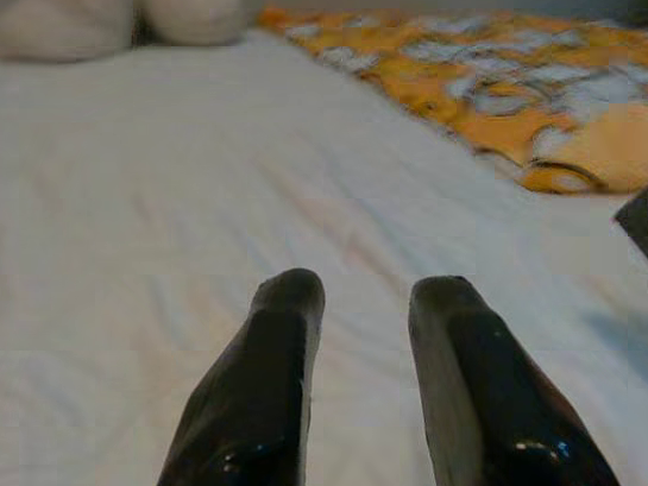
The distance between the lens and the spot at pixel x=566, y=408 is seven centimetres.
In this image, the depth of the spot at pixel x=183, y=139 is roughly fifty-seven centimetres.
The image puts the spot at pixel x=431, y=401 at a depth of nine centimetres.
